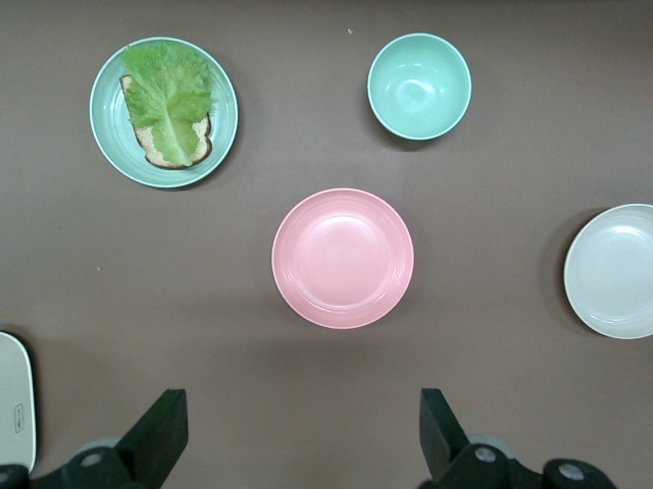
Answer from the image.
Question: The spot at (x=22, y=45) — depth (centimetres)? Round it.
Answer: 54

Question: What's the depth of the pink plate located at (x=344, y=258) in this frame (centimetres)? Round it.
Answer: 57

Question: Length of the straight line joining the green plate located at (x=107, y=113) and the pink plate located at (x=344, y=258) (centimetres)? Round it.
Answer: 38

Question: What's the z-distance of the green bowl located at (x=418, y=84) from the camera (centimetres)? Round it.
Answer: 54

